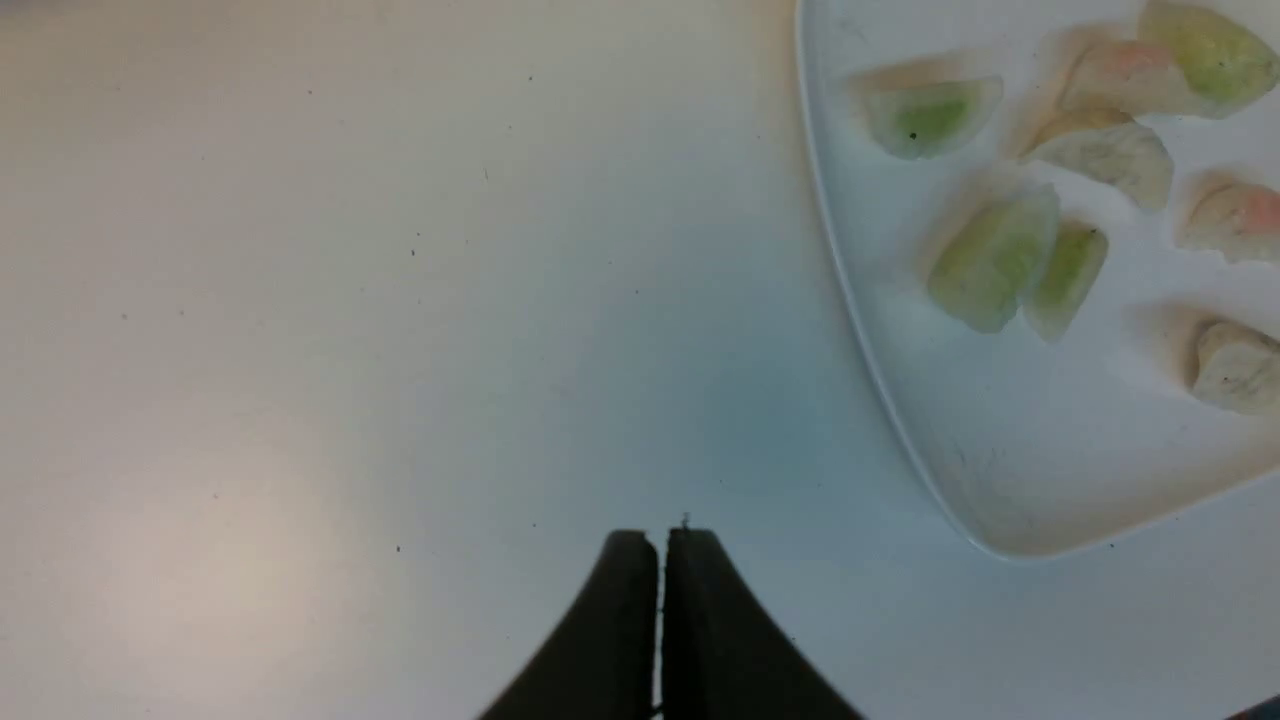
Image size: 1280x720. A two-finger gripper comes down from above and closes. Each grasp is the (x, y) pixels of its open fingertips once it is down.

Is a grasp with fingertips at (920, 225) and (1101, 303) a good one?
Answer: Yes

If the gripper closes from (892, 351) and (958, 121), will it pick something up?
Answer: No

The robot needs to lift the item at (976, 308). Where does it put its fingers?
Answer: [[909, 223], [1105, 322]]

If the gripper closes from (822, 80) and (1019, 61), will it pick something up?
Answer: No

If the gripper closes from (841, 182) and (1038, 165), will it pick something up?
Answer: No

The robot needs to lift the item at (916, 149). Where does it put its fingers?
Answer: [[832, 134], [1027, 105]]

